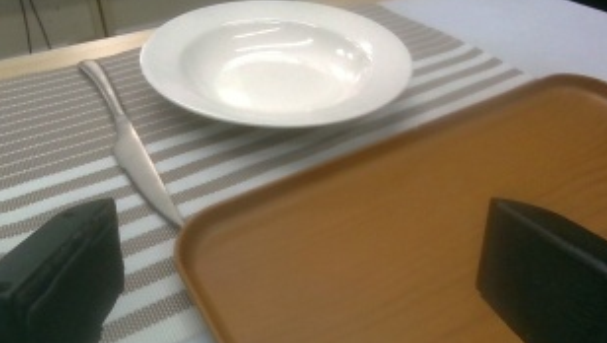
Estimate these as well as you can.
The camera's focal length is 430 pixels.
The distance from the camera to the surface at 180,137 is 30.4 cm.
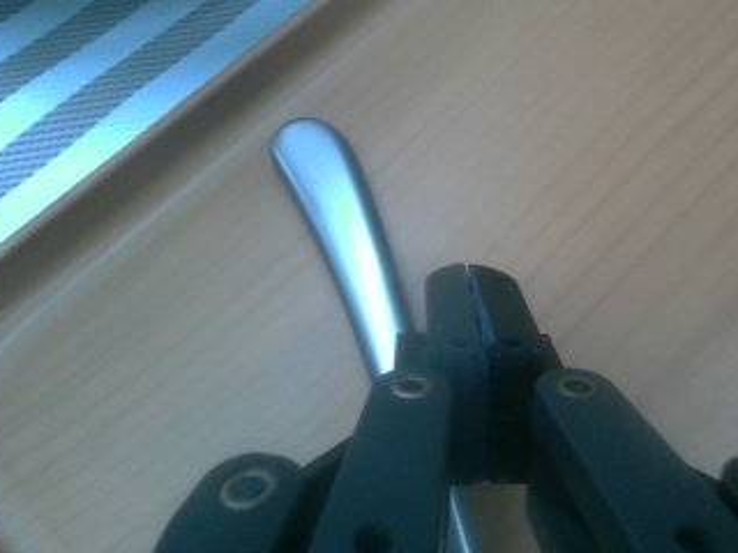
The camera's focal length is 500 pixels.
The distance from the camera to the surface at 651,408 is 10.6 cm.
